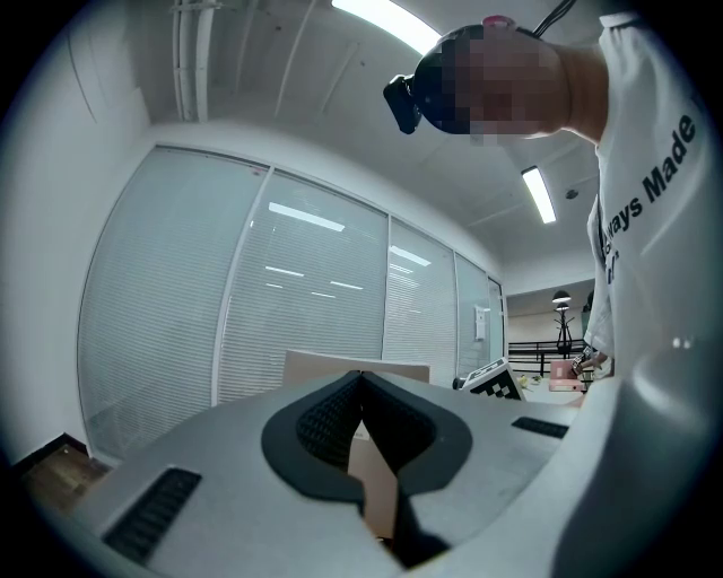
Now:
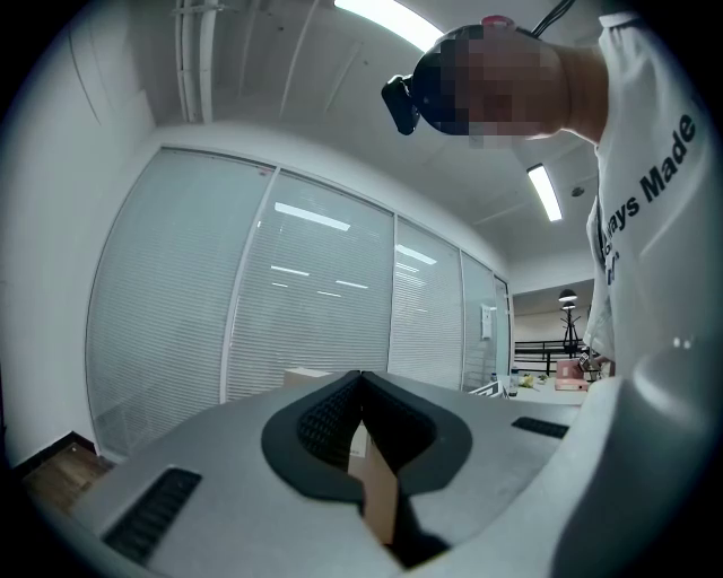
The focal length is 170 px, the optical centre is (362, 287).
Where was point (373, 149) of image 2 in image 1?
[368, 150]
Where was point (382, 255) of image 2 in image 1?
[376, 256]
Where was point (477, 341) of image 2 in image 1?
[471, 342]
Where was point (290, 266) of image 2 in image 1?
[283, 267]
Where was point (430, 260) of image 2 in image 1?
[424, 261]
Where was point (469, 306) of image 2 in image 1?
[463, 307]
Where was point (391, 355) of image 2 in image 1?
[384, 356]
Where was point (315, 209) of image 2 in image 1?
[309, 209]
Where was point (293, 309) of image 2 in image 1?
[285, 310]
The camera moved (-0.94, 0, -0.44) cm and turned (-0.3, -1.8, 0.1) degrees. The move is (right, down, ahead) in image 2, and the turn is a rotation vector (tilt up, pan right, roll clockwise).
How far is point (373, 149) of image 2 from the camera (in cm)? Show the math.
Match in image 1: (368, 150)
Lens distortion: too large to triangulate
Depth ≈ 171.7 cm
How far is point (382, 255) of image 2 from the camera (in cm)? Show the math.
Match in image 1: (376, 256)
Lens distortion: small
Corrected for the turn = (376, 256) rotated by (0.3, 1.8, -0.1) degrees = (381, 255)
Shift in x = 381 - 382 = -1 px, too small to triangulate
Depth ≈ 144.1 cm
